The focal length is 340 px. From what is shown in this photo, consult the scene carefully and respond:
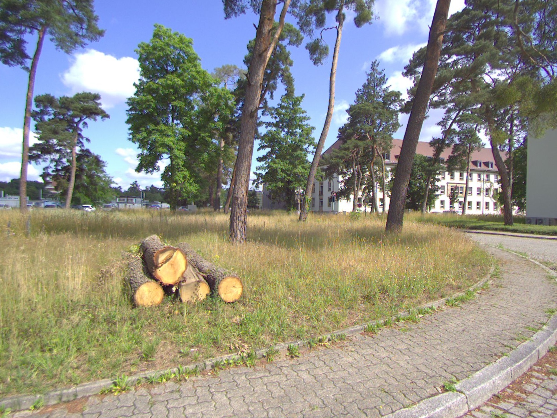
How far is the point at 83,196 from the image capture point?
184ft

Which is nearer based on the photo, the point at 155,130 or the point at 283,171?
the point at 155,130

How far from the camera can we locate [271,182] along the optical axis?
34.5 metres

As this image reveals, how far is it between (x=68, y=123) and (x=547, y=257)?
41.1 m

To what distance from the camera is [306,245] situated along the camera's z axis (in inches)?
336

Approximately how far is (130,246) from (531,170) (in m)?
43.0

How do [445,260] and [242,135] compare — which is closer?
[445,260]

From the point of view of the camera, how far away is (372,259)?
6661 millimetres

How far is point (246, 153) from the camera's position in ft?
30.4

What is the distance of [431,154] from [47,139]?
39745 millimetres

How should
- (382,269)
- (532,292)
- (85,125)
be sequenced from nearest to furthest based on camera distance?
1. (382,269)
2. (532,292)
3. (85,125)

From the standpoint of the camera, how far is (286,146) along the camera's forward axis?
36544 millimetres

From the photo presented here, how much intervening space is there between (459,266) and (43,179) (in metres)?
41.5

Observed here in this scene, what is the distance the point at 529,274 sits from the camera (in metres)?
8.03

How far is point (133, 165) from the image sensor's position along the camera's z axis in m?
33.1

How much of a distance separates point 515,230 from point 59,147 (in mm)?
43769

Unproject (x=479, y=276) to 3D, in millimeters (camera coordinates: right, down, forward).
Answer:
(4100, 1316, 7098)

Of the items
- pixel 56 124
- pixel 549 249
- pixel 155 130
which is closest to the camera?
pixel 549 249

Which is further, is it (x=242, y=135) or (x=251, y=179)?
(x=251, y=179)

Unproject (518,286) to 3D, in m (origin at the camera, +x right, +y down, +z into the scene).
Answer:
(4.58, 1.43, 6.65)

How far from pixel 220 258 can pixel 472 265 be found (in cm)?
614

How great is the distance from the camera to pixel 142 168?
112 ft

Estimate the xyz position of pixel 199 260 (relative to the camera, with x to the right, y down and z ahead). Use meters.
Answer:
(-1.22, 0.76, 5.28)
